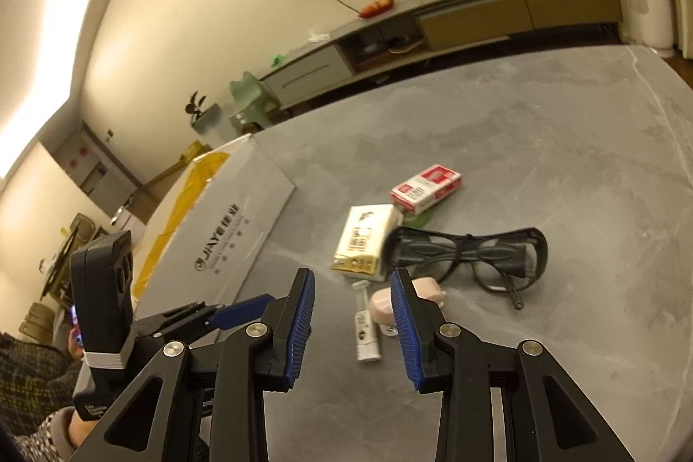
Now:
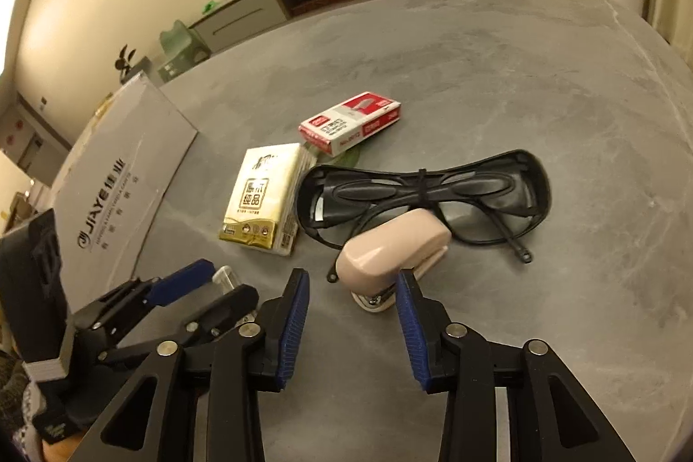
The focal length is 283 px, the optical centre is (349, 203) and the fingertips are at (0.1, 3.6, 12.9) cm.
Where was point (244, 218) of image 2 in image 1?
[353, 255]
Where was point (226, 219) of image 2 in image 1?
[337, 255]
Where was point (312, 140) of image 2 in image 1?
[400, 202]
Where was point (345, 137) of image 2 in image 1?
[423, 201]
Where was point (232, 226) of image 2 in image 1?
[343, 260]
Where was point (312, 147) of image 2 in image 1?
[399, 206]
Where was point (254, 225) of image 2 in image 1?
[361, 259]
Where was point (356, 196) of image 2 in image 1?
[419, 250]
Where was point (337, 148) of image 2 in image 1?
[418, 209]
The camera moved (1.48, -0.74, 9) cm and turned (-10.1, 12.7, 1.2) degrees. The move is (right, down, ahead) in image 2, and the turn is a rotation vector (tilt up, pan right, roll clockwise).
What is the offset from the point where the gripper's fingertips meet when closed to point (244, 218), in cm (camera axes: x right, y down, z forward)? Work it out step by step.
Same point in image 1: (353, 255)
Lens distortion: too large to triangulate
Depth by eye ≈ 18.3 cm
Right of the camera ≈ -7.1 cm
Down from the camera ≈ 1.1 cm
Offset = (right, down, depth) - fingertips = (-7.1, 1.1, 18.3) - (0.1, 3.6, 12.9) = (-7.2, -2.5, 5.4) cm
Between the fingers? no
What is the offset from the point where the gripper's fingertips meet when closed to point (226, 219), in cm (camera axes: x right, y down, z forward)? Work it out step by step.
Same point in image 1: (337, 255)
Lens distortion: too large to triangulate
Depth by eye ≈ 19.3 cm
Right of the camera ≈ -9.0 cm
Down from the camera ≈ 1.2 cm
Offset = (right, down, depth) - fingertips = (-9.0, 1.2, 19.3) - (0.1, 3.6, 12.9) = (-9.1, -2.4, 6.4) cm
Between the fingers? no
